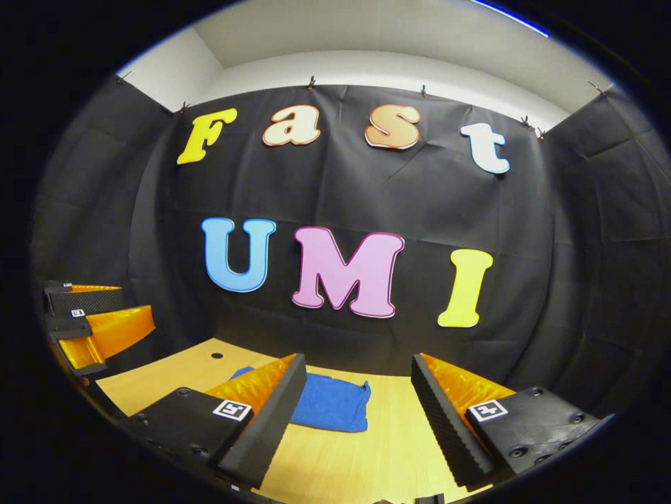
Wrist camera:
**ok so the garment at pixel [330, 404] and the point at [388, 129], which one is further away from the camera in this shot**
The point at [388, 129]

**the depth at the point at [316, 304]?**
74.0 centimeters

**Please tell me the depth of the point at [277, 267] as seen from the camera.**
76.5 centimeters

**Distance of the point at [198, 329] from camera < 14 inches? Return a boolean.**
False

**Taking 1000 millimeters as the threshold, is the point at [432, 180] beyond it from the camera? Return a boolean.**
False

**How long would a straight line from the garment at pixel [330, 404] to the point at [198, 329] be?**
73.1 centimeters

